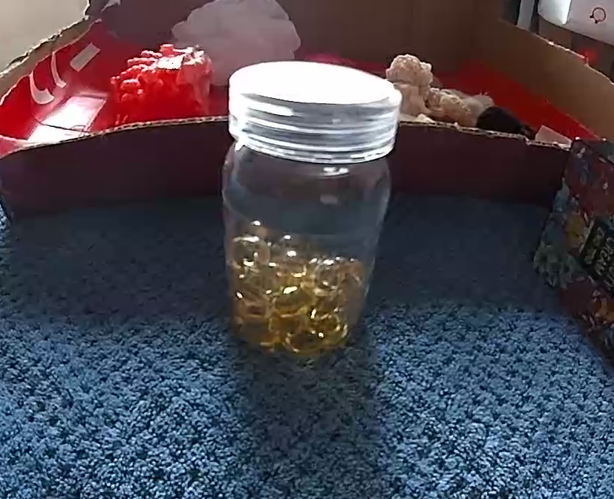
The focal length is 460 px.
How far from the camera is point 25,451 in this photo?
0.10 m

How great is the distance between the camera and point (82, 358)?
12.5 cm

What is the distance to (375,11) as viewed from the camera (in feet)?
1.26

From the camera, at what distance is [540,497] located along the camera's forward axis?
10.0 cm

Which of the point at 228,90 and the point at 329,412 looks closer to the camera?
the point at 329,412

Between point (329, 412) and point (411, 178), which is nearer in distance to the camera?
point (329, 412)

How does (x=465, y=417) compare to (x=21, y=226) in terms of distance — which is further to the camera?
(x=21, y=226)

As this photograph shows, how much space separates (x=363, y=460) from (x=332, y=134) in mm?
79

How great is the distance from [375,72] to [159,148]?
0.906ft

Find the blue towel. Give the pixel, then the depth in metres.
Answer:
(194, 451), 0.104 metres

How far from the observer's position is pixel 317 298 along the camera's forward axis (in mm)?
124

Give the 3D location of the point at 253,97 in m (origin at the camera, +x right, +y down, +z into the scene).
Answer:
(-0.011, -0.034, 0.097)

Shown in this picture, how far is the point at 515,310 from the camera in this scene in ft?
0.52

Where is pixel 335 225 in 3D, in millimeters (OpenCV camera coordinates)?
(7, -6, 112)

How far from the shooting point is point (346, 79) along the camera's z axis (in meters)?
0.11

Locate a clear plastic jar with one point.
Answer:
(307, 214)

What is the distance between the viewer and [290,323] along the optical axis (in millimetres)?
129

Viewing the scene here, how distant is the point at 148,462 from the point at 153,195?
0.396ft

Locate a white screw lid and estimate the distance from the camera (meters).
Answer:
(312, 99), 0.094 meters

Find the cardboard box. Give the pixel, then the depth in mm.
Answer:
[194, 170], 183 mm

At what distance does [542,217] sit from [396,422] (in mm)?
155
